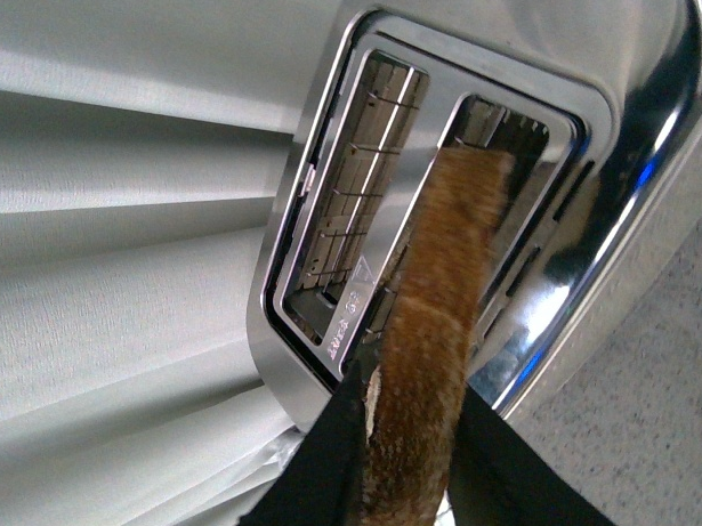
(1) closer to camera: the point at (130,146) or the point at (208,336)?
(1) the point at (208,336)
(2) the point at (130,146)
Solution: 2
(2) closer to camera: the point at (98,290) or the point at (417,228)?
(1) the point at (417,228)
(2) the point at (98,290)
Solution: 1
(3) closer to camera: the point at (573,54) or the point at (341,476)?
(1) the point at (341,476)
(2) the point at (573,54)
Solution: 1
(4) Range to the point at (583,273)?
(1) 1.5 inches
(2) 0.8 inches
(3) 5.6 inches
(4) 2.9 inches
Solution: 3
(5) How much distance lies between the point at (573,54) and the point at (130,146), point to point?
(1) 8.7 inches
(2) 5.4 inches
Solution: 1
